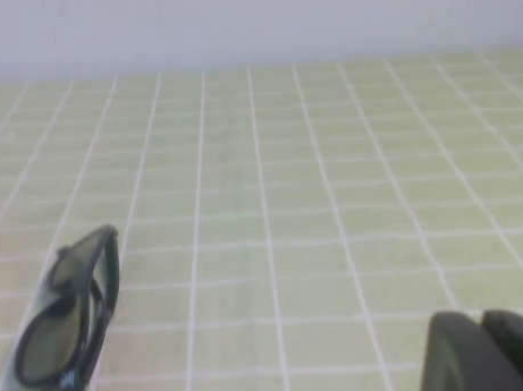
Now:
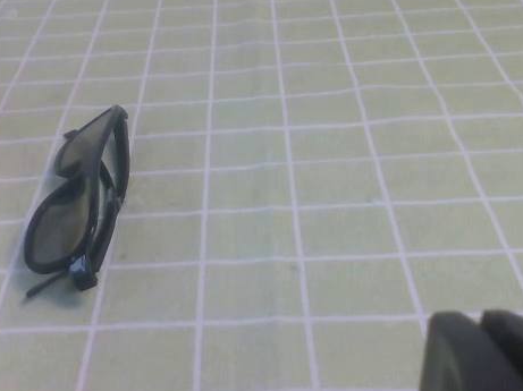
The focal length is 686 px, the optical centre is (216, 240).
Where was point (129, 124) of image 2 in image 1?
[120, 240]
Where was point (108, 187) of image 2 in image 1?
[98, 302]
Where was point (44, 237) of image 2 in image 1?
[35, 351]
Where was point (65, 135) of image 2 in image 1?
[57, 251]
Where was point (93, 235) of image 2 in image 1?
[83, 349]
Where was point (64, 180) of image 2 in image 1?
[56, 296]
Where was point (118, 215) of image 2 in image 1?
[107, 329]
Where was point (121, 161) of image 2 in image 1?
[112, 276]
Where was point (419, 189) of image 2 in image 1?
[396, 303]
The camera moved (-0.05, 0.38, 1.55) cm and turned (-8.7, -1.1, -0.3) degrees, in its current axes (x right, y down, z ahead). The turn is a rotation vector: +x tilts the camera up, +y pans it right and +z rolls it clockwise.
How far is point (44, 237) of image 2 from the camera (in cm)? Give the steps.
Match in image 1: (35, 351)
Lens distortion: small
Corrected for the turn = (35, 351) rotated by (8.7, 1.1, 0.3) degrees = (51, 245)
Parallax in y = 245 - 237 = 8 px, too small to triangulate
Depth by eye ≈ 34.7 cm
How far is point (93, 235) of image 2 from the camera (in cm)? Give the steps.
Match in image 1: (83, 349)
Lens distortion: small
Corrected for the turn = (83, 349) rotated by (8.7, 1.1, 0.3) degrees = (98, 243)
Parallax in y = 243 - 235 = 8 px, too small to triangulate
Depth by eye ≈ 32.2 cm
